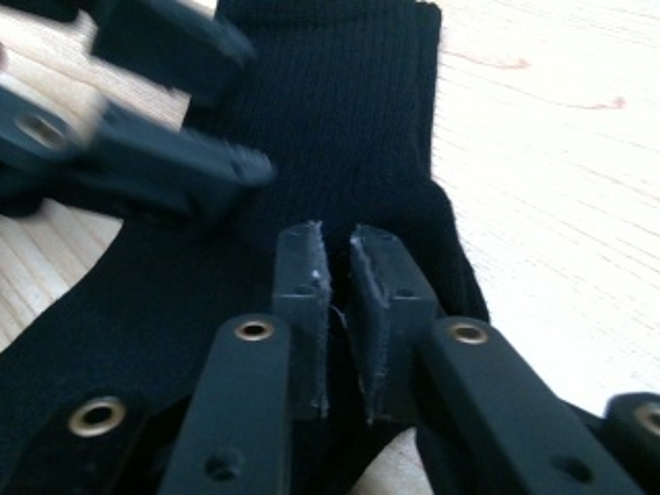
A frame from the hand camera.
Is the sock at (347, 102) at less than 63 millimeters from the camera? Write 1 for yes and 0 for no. 0
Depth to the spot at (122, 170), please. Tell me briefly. Estimated at 76 millimeters.
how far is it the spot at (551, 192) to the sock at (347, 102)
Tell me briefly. It's about 65 millimeters.
